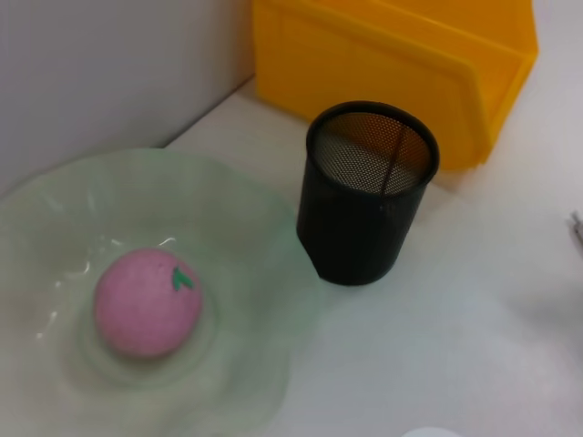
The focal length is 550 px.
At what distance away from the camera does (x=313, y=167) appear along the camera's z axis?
1.098 ft

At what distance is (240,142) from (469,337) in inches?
9.63

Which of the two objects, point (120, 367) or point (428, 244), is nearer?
point (120, 367)

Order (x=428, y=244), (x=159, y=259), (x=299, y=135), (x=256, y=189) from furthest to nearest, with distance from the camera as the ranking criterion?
(x=299, y=135), (x=428, y=244), (x=256, y=189), (x=159, y=259)

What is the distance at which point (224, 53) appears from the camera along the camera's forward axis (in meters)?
0.486

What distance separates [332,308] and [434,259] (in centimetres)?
9.3

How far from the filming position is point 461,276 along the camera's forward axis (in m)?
0.418

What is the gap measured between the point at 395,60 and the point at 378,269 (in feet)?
0.498

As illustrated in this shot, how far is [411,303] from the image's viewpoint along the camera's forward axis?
400 mm

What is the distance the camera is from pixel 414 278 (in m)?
0.414

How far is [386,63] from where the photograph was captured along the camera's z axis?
1.350 feet

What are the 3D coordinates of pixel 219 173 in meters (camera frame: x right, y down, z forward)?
(-0.046, -0.034, 0.392)

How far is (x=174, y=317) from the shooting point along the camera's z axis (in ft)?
1.092

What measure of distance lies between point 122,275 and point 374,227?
0.515 ft

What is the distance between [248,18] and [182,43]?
0.085 meters

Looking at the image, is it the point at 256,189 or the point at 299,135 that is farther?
the point at 299,135

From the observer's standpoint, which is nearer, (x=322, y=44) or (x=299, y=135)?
(x=322, y=44)

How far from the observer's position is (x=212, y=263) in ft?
1.325

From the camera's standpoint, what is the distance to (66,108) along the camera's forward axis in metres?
0.367

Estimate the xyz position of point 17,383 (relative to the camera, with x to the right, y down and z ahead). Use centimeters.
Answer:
(-16.0, 9.8, 33.5)

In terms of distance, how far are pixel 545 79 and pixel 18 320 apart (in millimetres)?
523

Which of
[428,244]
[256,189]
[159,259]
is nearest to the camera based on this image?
[159,259]

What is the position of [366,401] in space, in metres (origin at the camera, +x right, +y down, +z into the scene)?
(0.052, 0.115, 0.354)
